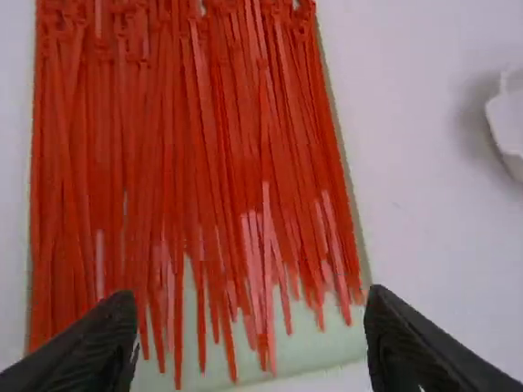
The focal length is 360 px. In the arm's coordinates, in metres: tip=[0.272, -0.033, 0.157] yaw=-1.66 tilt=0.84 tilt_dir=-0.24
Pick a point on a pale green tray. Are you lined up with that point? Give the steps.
Pale green tray: at (319, 355)
Spot straight below the gripper: (212, 311)
Gap right in the picture: about 0.086 m
Gap up in the picture: about -0.033 m
Picture right, in the arm's axes = (cos(yaw), sin(yaw)) = (cos(-1.66), sin(-1.66)) = (-0.089, -0.996)
Picture up, in the arm's axes = (-sin(yaw), cos(yaw)) = (0.996, -0.089)
Move = gap right * picture right + gap up * picture up = 0.086 * (-0.089, -0.996) + (-0.033) * (0.996, -0.089) = (-0.041, -0.083) m
New position = tip + move = (0.272, -0.033) + (-0.041, -0.083) = (0.231, -0.116) m
Length of the move = sqrt((-0.041)^2 + (-0.083)^2) = 0.093 m
Lined up (within 0.02 m)? 0.093 >= 0.02, so no
